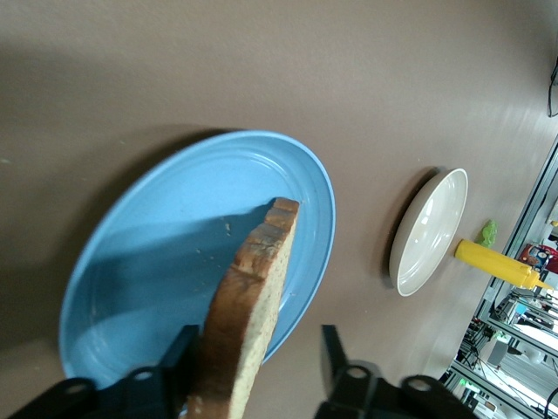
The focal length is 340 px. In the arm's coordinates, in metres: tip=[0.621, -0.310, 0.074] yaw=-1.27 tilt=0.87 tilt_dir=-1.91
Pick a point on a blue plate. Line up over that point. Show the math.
Blue plate: pixel (157, 261)
Where the gripper would land: (252, 333)
Offset right in the image ≈ -0.014 m
Offset up in the image ≈ 0.014 m
Image right, in the arm's axes = (cos(yaw), sin(yaw)) = (cos(-1.27), sin(-1.27)) = (0.296, -0.955)
Image up, in the arm's axes = (-sin(yaw), cos(yaw)) = (0.955, 0.296)
Move = offset right × image right + offset up × image up = -0.014 × (0.296, -0.955) + 0.014 × (0.955, 0.296) = (0.009, 0.018) m
Target = tip + move = (0.621, -0.310) + (0.009, 0.018) = (0.630, -0.292) m
Length of the move = √(0.009² + 0.018²) = 0.02012 m
Lined up before moving (within 0.02 m)? 0.02012 ≥ 0.02, so no
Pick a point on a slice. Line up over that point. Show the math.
Slice: pixel (253, 288)
Where the gripper would land: (252, 333)
Offset right in the image ≈ -0.001 m
Offset up in the image ≈ 0.035 m
Image right, in the arm's axes = (cos(yaw), sin(yaw)) = (cos(-1.27), sin(-1.27)) = (0.296, -0.955)
Image up, in the arm's axes = (-sin(yaw), cos(yaw)) = (0.955, 0.296)
Move = offset right × image right + offset up × image up = -0.001 × (0.296, -0.955) + 0.035 × (0.955, 0.296) = (0.033, 0.011) m
Target = tip + move = (0.621, -0.310) + (0.033, 0.011) = (0.654, -0.299) m
Length of the move = √(0.033² + 0.011²) = 0.035 m
Lined up before moving (within 0.02 m)? 0.035 ≥ 0.02, so no
